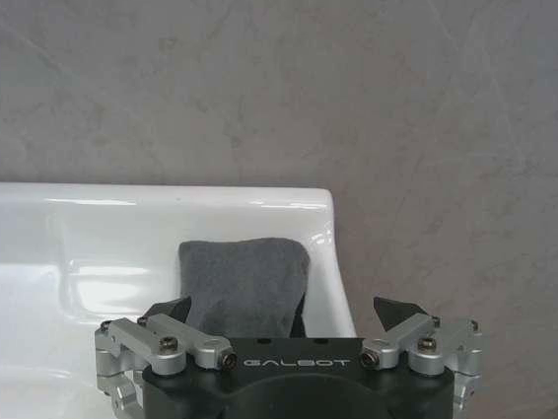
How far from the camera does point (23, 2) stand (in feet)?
0.728

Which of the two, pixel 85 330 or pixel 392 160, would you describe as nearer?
pixel 85 330

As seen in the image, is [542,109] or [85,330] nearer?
[85,330]

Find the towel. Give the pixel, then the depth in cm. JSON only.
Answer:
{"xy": [243, 283], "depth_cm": 26.1}

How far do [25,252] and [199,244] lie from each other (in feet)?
0.488

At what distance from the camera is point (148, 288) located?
29.5cm

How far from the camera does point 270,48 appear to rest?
0.843 ft

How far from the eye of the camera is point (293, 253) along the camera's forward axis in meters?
0.281

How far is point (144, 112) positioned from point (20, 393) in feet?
0.704

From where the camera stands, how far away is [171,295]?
295 mm

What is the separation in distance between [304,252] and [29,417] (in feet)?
0.720

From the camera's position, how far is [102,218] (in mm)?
295

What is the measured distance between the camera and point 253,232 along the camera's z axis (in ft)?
1.002

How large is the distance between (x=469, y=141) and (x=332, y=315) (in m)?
0.188

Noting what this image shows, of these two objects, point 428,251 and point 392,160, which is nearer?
point 392,160

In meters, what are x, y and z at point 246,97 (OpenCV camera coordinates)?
(-0.023, -0.081, 0.277)

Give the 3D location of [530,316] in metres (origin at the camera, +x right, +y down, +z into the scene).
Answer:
(0.331, 0.142, 0.511)

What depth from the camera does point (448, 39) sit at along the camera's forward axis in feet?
0.876
